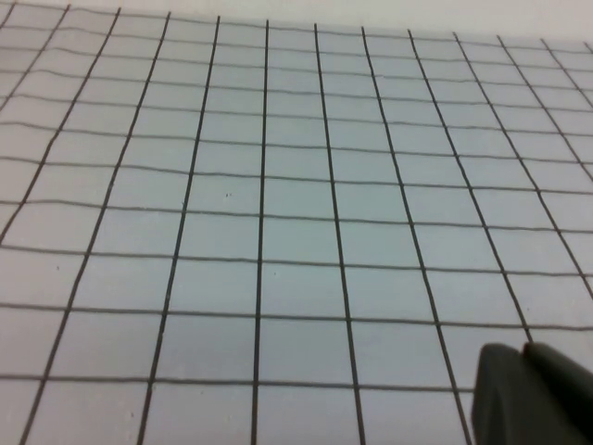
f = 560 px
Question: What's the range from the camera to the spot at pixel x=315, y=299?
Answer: 0.32 m

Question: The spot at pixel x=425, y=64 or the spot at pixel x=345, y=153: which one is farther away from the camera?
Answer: the spot at pixel x=425, y=64

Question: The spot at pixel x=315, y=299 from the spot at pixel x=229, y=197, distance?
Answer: 0.10 m

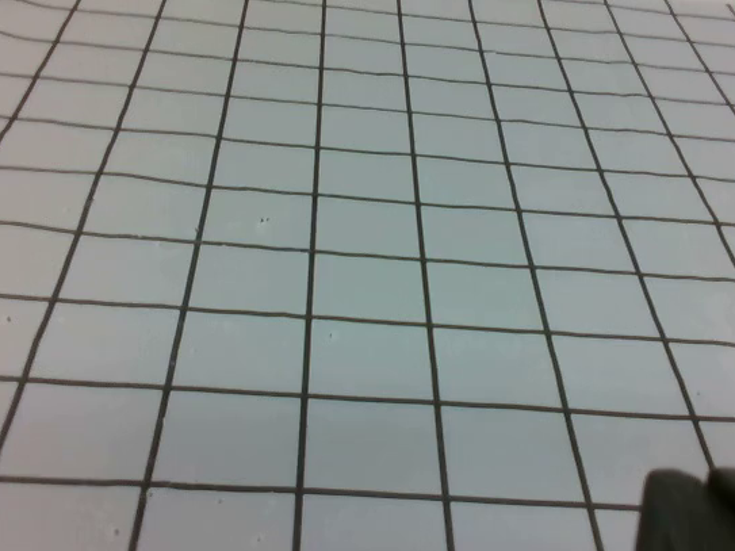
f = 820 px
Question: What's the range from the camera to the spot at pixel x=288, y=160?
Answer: 0.41 m

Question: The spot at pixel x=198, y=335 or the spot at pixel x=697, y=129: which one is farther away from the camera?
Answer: the spot at pixel x=697, y=129

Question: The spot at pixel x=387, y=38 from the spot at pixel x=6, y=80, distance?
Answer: 0.22 m

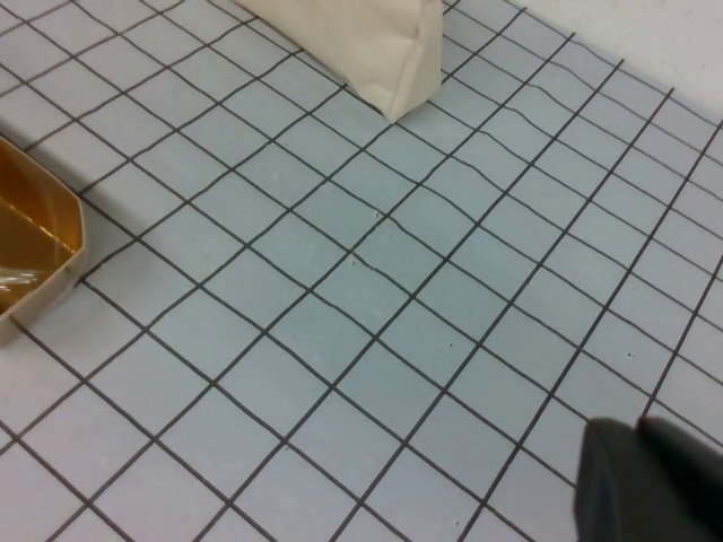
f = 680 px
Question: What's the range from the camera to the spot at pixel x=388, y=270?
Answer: 0.43 m

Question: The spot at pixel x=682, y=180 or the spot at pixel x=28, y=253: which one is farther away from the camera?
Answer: the spot at pixel x=682, y=180

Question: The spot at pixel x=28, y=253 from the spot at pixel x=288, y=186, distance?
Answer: 0.16 m

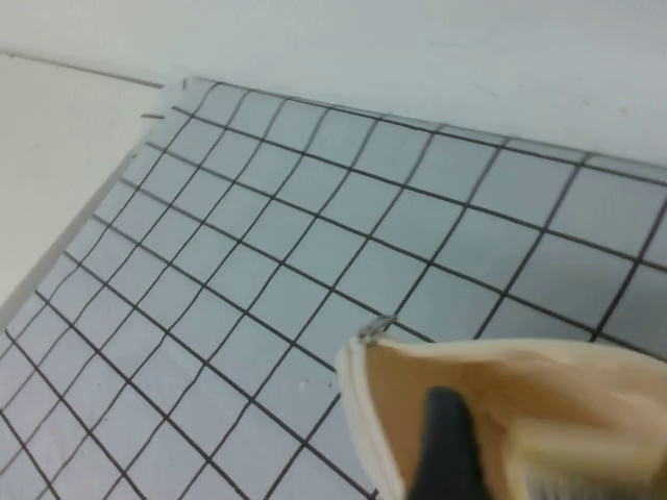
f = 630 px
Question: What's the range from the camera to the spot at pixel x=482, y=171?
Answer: 0.43 m

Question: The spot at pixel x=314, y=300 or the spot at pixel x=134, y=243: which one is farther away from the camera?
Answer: the spot at pixel x=134, y=243

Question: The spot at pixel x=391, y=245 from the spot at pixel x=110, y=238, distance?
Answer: 0.30 m

